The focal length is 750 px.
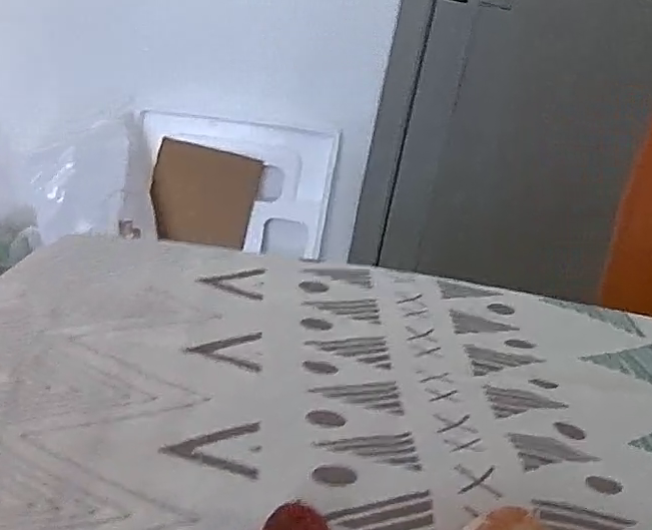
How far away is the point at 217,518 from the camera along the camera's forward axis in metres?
0.27

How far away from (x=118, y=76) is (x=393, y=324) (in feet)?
4.53

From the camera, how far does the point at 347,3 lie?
1567 mm

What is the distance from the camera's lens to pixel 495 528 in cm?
26.6

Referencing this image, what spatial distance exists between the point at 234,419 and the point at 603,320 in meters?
0.29

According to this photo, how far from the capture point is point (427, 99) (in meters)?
1.64

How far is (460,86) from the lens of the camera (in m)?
1.62

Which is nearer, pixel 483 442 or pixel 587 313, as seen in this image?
pixel 483 442

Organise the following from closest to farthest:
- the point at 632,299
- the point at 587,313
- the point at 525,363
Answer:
the point at 525,363 → the point at 587,313 → the point at 632,299

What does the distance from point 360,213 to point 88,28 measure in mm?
771

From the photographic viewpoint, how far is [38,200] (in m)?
1.55

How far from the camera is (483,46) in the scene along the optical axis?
1.58 metres

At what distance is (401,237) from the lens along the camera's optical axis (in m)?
1.76

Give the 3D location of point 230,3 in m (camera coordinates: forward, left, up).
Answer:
(1.575, 0.216, 0.579)

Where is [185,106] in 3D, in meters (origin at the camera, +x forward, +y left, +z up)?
(1.662, 0.321, 0.364)

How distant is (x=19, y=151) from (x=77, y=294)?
1440 mm

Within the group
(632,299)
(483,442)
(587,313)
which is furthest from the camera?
(632,299)

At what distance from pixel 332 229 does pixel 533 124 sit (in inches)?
20.73

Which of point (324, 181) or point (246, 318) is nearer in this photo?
point (246, 318)

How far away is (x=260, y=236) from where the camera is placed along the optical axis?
5.709ft

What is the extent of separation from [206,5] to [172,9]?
3.02 inches

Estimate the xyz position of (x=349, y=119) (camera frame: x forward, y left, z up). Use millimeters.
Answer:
(1667, -48, 328)
